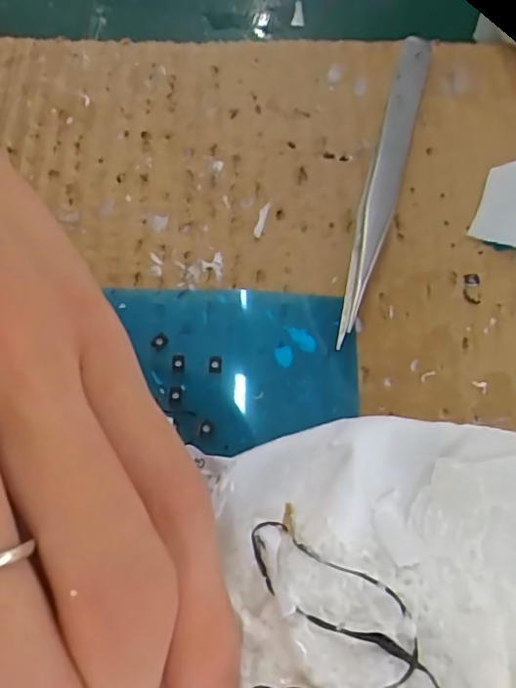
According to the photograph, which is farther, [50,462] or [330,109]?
[330,109]

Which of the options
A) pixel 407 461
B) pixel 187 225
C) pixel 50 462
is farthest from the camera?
pixel 187 225

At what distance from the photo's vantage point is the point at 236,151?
0.500ft

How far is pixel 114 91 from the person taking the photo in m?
0.16

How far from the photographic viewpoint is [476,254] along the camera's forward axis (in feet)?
0.47

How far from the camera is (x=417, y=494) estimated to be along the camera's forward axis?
0.12 metres

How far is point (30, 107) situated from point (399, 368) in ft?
0.41

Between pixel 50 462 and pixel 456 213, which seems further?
pixel 456 213

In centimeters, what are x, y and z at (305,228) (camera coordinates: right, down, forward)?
(1.2, -3.0, 14.4)

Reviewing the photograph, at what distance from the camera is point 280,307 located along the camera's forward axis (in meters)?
0.14

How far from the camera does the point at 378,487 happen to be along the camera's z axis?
0.366 ft

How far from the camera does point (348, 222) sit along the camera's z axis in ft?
0.48

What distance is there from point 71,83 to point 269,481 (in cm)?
12.9

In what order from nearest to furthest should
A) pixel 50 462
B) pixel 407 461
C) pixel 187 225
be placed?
pixel 50 462 → pixel 407 461 → pixel 187 225

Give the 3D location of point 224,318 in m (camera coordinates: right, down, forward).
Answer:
(-0.008, -0.006, 0.134)

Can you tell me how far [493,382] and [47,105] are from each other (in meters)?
0.14

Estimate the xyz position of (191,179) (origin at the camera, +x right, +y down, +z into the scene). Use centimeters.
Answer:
(-1.8, -4.5, 15.0)

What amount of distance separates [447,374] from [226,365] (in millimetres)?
53

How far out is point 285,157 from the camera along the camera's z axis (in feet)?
0.50

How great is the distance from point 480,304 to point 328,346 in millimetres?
41

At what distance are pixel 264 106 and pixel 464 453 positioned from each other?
110 mm

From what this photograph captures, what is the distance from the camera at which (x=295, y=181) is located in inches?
5.89

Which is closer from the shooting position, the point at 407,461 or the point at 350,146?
the point at 407,461
